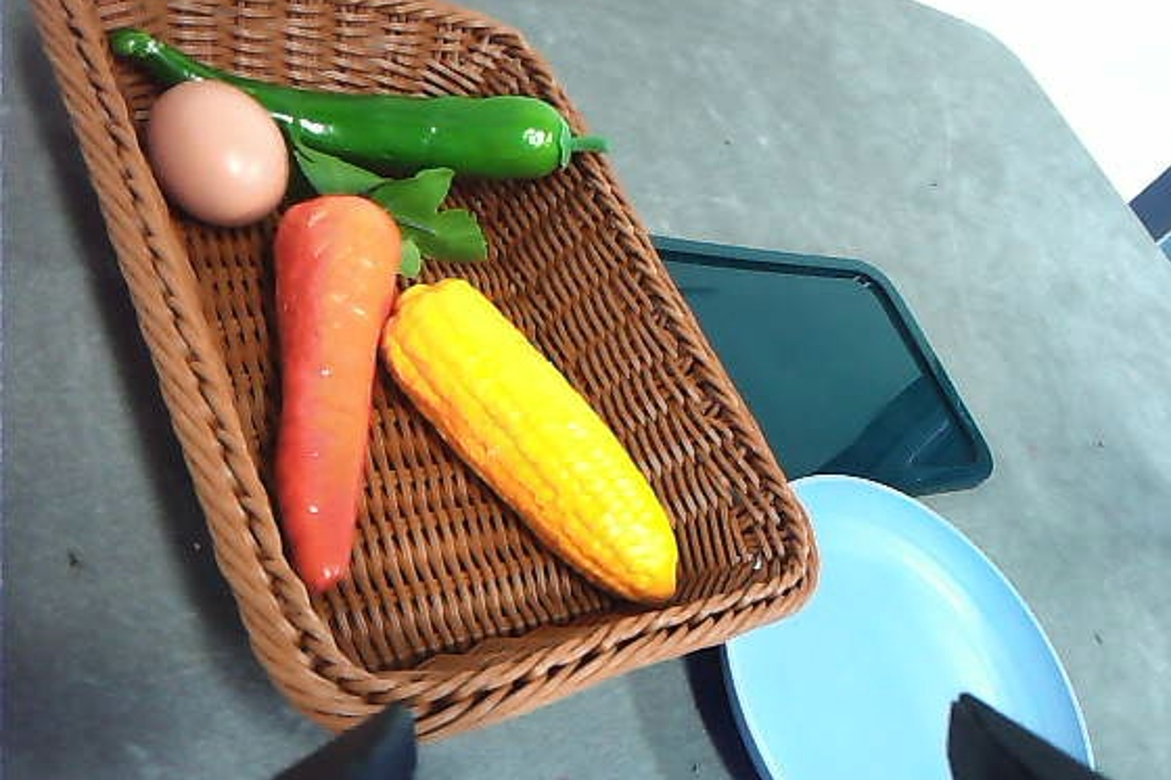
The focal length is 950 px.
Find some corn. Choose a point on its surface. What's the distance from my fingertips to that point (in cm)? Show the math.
Where the fingertips would meet: pixel (692, 724), depth ≈ 12.3 cm
Corn: pixel (504, 406), depth ≈ 31.7 cm
Forward = object depth - fingertip depth = 31.7 - 12.3 = 19.4 cm
Right of the fingertips ≈ -6.1 cm
Down from the fingertips ≈ -6.0 cm
Total distance = √(forward² + right² + down²) = √(19.4² + (-6.1)² + (-6.0)²) = 21.2 cm
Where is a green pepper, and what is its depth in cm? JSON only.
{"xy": [504, 134], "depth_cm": 37.8}
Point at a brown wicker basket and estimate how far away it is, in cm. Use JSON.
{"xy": [456, 620], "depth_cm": 31.1}
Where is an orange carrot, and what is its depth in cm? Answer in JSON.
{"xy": [337, 243], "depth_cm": 31.5}
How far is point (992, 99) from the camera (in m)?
0.958
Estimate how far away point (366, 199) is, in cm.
32.6
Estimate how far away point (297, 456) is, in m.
0.283
